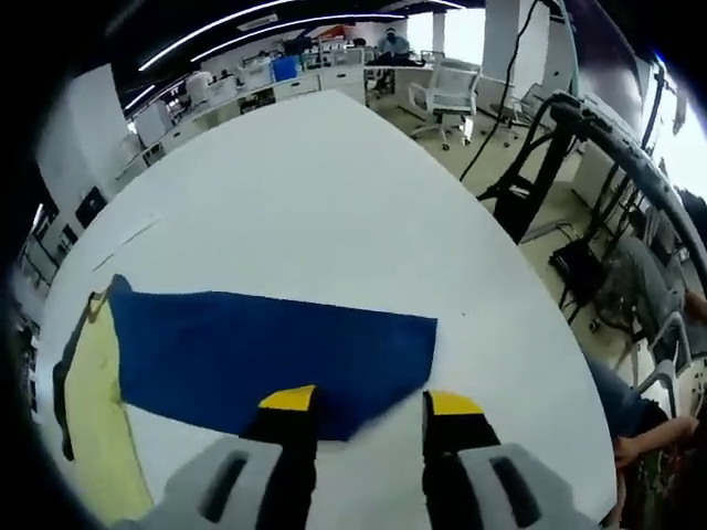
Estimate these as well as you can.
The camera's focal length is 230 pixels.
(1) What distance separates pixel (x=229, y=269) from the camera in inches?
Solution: 8.0 in
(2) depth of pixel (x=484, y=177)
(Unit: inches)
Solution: 62.5 in
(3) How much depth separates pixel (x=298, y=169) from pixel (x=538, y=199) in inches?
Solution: 2.5 in
